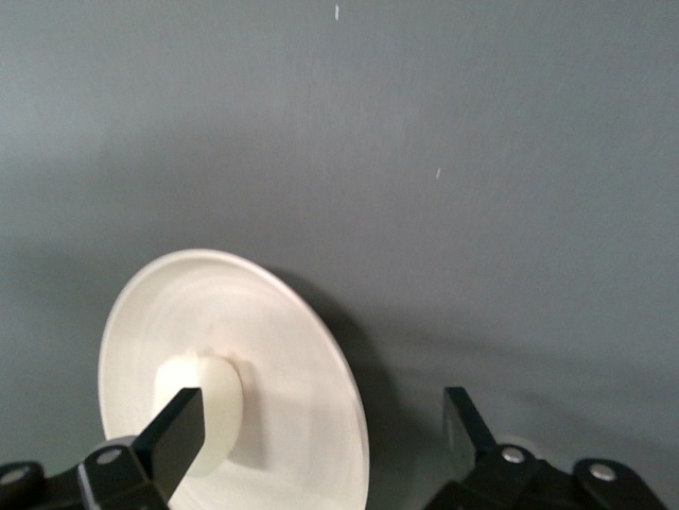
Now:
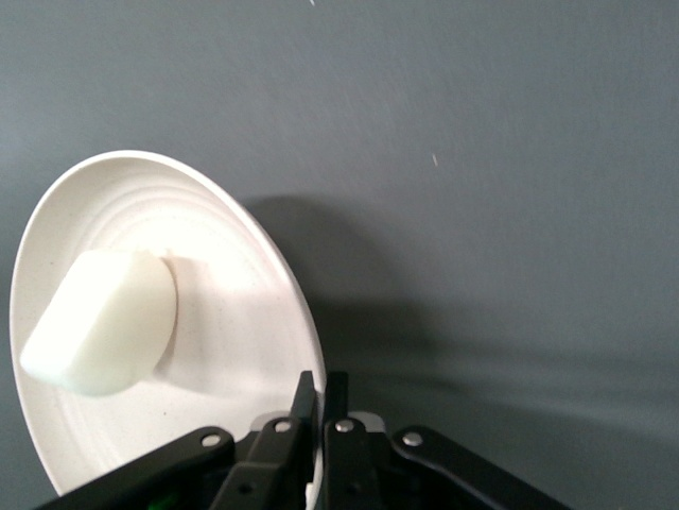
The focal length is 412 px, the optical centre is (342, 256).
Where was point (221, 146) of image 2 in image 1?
[237, 139]
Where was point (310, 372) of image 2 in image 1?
moved
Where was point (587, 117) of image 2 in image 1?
[579, 146]
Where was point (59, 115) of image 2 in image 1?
[79, 94]
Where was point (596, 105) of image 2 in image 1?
[588, 136]
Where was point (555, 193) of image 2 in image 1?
[545, 212]
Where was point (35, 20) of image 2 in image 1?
[64, 1]
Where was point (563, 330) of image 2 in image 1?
[542, 337]
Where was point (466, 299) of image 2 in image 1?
[456, 301]
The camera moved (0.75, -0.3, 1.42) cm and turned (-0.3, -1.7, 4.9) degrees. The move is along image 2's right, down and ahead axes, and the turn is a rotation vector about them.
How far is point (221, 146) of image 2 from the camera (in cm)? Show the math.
Same point in image 1: (237, 139)
Lens distortion: small
Corrected for the turn = (237, 139) rotated by (0.3, 1.7, -4.9) degrees = (240, 146)
Disparity in x = 240 − 221 = 19 px
Pixels from centre = 240 − 342 = -102 px
Depth = (focal length × move right − pixels from centre × move ahead) / disparity = (412 × 0.75 − (-102) × 1.42) / 19 = (309 − (-144.84)) / 19 = 453.84 / 19 = 23.9 cm
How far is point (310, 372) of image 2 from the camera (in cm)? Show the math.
Same point in image 1: it moved, so can't triangulate
Depth by eye ≈ 16.3 cm
